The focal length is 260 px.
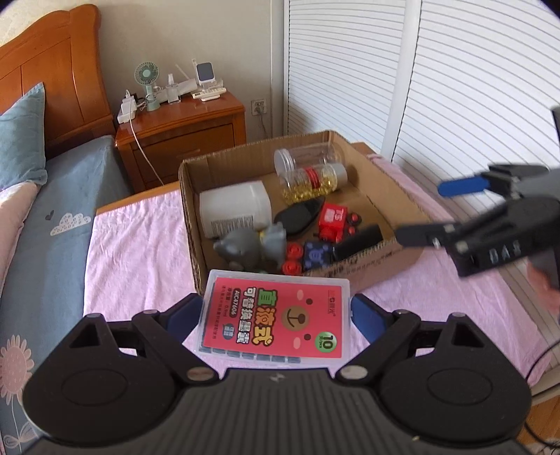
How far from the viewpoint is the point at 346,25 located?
2.068 feet

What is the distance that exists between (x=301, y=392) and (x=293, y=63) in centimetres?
130.1

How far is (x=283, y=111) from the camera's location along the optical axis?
1304mm

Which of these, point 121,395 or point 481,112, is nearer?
point 121,395

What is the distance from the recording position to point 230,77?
1.085 metres

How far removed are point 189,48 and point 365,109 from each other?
31.96 inches

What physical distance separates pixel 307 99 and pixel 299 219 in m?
0.960

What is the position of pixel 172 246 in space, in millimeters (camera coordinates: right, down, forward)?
(-141, 16, 331)

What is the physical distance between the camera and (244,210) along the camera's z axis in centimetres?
29.4

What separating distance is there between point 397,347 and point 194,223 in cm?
26.5

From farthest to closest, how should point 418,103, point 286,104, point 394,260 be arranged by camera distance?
point 286,104
point 418,103
point 394,260

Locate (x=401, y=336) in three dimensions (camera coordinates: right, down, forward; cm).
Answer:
(4.1, 3.4, 7.5)

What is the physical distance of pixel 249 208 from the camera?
0.295 metres

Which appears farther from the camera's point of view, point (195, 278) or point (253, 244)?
point (253, 244)

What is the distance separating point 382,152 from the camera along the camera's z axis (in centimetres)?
70.7

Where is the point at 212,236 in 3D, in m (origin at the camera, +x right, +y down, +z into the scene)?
(-0.076, 0.001, 0.297)

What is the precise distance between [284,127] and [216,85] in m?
0.527

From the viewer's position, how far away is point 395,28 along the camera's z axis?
46.7 cm

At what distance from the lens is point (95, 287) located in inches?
11.17

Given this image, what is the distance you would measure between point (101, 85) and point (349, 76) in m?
0.907

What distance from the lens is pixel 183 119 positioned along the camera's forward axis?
778 mm

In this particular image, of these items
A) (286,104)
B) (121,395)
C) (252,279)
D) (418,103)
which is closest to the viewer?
(121,395)

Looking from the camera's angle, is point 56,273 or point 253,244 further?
point 56,273
